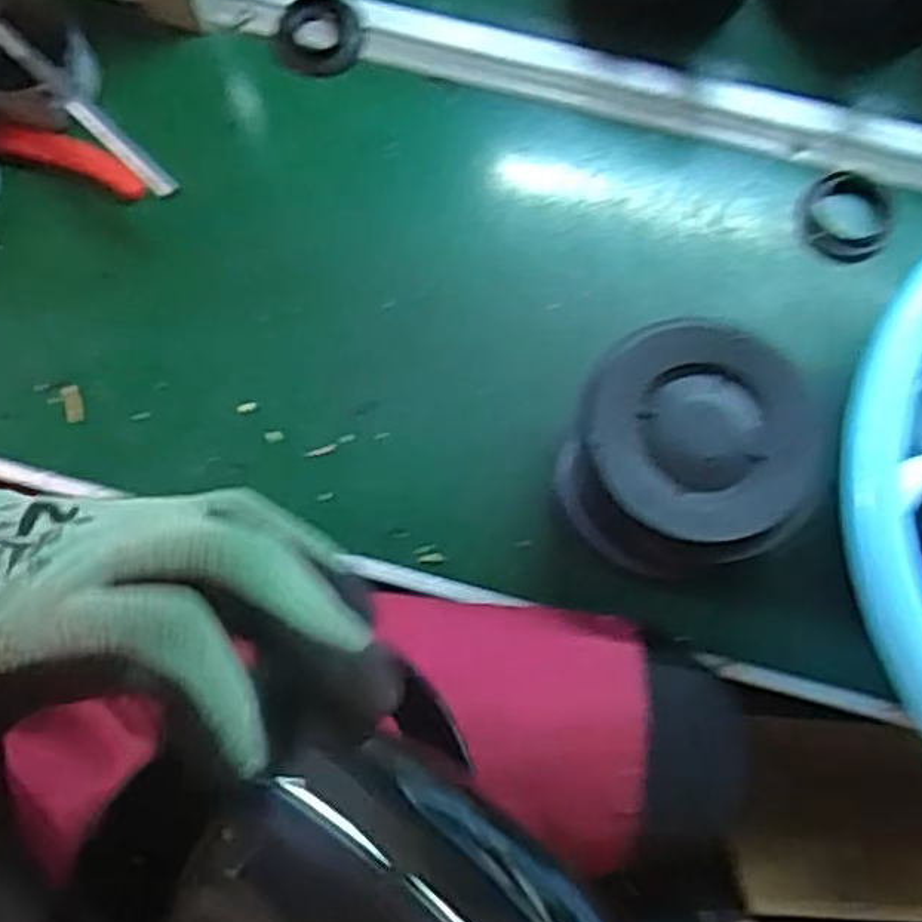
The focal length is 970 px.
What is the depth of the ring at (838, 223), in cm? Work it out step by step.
Opposite edges: (797, 217), (892, 217)
True size ≈ 6.2 cm
Size in the image = 892 - 797 = 95 px
Depth = focal length · true size / size in the image = 970 · 6.2 / 95 = 63.3 cm
